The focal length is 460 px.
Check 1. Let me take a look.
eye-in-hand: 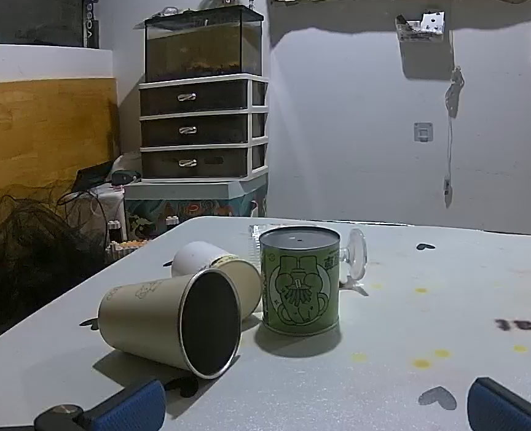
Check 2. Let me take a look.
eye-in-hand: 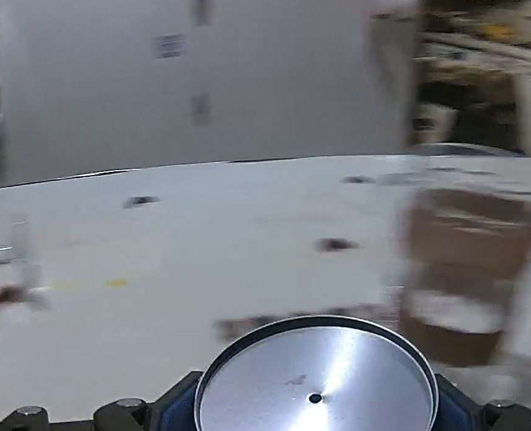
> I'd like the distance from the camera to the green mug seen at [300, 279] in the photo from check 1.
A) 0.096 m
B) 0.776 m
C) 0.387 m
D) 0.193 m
C
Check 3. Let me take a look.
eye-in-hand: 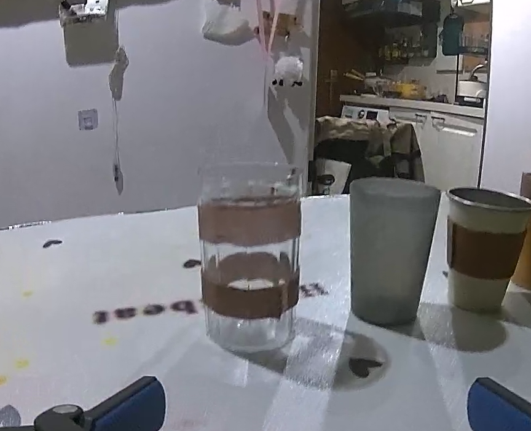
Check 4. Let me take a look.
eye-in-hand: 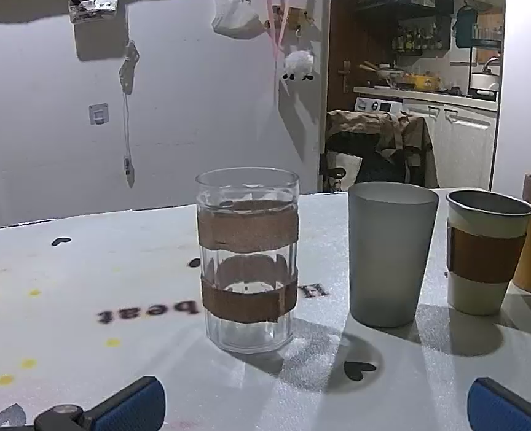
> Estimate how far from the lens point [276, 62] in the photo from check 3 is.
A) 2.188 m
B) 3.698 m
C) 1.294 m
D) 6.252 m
C
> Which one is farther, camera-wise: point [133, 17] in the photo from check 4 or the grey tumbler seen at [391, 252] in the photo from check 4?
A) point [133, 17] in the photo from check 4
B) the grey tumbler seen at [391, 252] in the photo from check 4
A
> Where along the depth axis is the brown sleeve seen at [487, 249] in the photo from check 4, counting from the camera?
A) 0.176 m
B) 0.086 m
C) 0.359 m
C
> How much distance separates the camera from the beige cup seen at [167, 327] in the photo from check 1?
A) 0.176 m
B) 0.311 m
B
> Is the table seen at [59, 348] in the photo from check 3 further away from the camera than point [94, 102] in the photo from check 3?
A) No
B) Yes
A
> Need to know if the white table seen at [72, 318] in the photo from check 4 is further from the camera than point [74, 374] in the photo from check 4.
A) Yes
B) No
A
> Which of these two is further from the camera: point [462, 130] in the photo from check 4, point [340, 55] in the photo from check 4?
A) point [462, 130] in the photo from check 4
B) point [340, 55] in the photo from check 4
B
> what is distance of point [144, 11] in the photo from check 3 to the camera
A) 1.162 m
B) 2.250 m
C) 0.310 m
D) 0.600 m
A
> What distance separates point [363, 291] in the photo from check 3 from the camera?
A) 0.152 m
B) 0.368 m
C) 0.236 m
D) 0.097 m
B
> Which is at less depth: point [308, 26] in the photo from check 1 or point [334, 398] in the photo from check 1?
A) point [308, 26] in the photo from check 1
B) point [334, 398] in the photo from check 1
B
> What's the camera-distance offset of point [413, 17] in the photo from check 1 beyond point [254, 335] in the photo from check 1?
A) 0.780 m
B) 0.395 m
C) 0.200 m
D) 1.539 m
A
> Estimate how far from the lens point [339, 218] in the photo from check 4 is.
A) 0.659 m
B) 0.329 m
A
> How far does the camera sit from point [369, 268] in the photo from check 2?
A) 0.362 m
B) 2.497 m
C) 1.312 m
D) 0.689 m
A
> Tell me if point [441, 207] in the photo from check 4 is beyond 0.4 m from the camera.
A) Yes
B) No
A
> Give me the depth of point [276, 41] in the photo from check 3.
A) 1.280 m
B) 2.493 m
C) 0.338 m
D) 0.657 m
A
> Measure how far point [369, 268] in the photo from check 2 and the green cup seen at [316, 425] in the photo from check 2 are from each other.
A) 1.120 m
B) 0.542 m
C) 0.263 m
C
